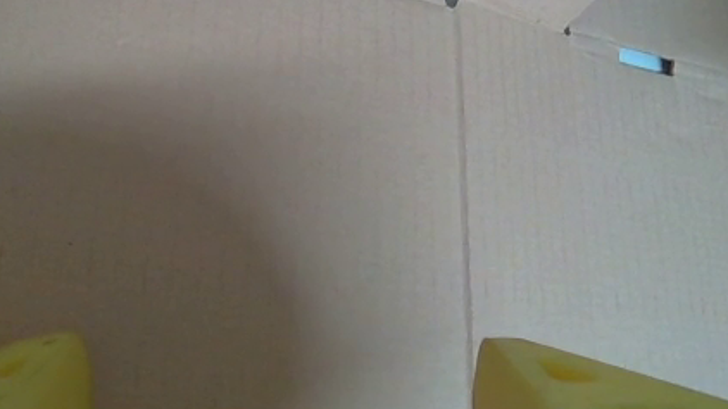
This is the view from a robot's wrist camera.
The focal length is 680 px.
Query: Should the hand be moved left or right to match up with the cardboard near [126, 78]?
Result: Left, as far as I can tell.
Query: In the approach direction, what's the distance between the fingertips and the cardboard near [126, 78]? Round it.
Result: It's 4 cm.
